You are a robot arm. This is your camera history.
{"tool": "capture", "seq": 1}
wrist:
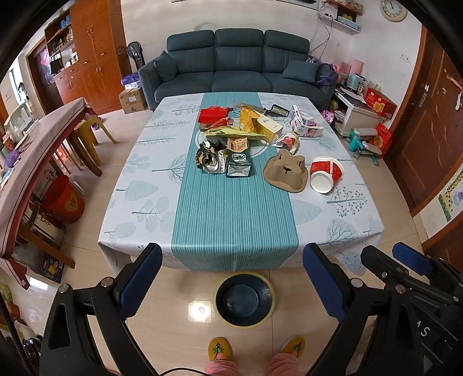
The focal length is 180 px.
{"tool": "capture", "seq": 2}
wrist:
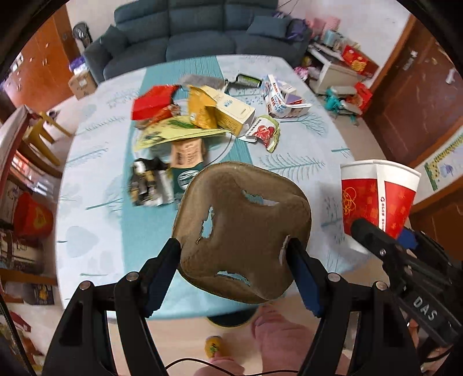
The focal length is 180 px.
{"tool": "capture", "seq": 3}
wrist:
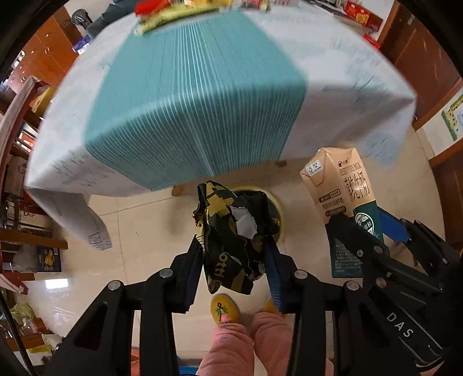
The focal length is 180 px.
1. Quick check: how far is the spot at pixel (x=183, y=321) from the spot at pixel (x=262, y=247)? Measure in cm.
81.3
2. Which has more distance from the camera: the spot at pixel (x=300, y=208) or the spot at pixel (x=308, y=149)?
spot at pixel (x=300, y=208)
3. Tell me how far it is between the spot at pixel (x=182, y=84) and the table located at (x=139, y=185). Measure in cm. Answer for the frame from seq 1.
152.0
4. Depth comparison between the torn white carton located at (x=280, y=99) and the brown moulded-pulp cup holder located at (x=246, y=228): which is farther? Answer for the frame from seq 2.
torn white carton
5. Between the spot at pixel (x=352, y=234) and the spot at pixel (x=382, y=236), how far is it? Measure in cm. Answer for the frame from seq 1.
11.4
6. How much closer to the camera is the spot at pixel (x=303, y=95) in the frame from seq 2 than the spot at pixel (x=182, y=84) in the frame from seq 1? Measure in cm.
105.1
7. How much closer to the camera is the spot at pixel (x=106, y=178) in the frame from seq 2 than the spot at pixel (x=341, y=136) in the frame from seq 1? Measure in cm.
129.8
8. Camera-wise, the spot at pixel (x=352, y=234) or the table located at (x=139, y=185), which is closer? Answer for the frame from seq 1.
spot at pixel (x=352, y=234)
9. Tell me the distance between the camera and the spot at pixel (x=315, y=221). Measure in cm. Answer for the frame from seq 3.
72.1
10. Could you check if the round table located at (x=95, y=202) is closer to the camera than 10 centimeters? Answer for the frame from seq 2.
No
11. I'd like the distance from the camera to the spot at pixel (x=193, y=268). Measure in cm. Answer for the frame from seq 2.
9.8
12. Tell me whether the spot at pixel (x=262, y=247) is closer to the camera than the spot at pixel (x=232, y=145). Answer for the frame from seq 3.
Yes
